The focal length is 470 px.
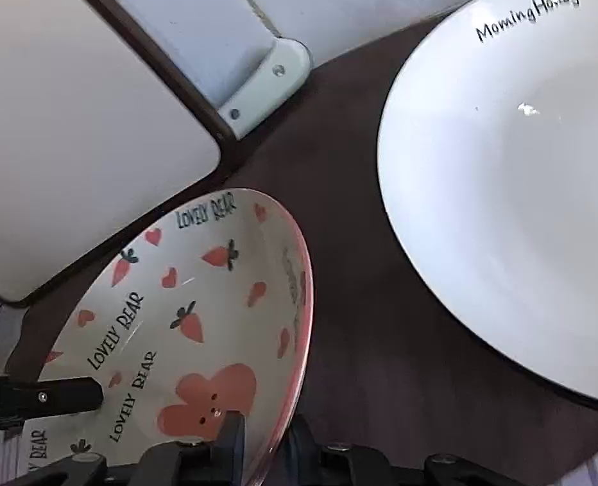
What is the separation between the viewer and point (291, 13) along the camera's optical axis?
294mm

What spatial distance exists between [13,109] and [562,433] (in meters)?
0.33

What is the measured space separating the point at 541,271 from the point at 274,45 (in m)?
0.24

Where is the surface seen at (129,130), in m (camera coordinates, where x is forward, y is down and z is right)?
(0.276, -0.072, -0.101)

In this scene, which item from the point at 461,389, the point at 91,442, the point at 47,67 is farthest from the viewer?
the point at 47,67

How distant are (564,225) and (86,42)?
0.827ft

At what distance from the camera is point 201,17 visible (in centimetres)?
28.7

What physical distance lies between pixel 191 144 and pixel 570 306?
229mm

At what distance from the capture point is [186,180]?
0.30 metres

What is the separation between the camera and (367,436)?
0.17 metres

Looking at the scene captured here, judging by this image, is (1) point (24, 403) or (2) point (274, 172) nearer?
(1) point (24, 403)

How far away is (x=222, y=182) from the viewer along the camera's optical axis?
11.99 inches

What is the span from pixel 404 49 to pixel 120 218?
8.81 inches

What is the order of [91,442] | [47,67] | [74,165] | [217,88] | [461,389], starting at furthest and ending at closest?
[217,88], [74,165], [47,67], [91,442], [461,389]

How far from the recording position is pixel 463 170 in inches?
7.26

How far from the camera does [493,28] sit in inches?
7.98

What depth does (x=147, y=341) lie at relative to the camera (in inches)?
8.65

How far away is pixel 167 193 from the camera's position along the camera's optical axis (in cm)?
30.8

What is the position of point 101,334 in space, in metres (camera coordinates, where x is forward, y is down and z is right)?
(0.230, 0.046, -0.102)

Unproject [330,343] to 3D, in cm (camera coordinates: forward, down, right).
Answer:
(20.2, 4.3, 1.4)

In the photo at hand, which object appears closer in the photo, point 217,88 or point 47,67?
point 47,67

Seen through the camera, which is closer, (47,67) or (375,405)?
(375,405)

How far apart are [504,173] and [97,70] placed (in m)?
0.22
